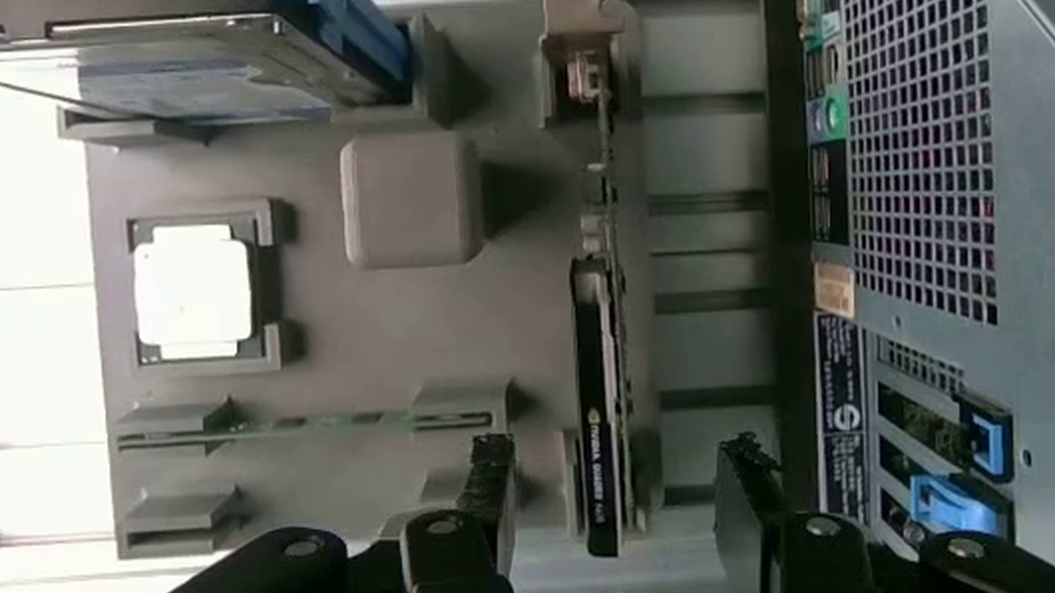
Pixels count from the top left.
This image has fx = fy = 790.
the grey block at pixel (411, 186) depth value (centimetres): 16.9
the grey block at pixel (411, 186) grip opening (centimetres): 2.9
